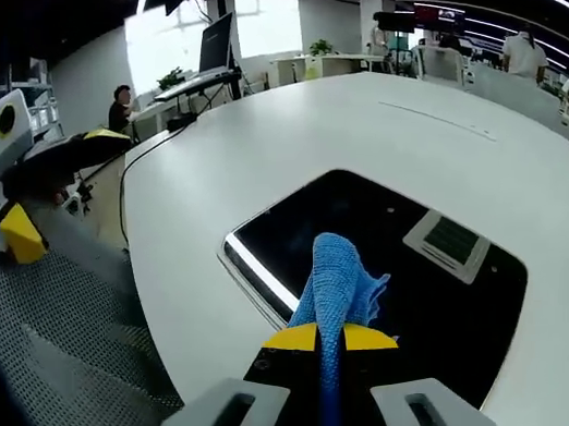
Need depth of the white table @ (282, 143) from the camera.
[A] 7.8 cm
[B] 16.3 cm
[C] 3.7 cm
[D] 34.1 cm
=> D
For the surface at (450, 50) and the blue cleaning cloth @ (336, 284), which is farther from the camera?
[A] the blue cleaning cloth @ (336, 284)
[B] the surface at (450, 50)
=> B
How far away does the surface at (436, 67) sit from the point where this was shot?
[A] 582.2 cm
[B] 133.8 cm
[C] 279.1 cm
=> B
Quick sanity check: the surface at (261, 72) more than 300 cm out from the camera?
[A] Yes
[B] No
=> A
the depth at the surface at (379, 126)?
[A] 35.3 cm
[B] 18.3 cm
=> A
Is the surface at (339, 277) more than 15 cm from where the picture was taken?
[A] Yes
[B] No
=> B
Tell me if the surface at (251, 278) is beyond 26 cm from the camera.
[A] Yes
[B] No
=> B
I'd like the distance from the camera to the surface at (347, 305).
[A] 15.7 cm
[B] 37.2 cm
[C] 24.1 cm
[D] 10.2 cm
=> D
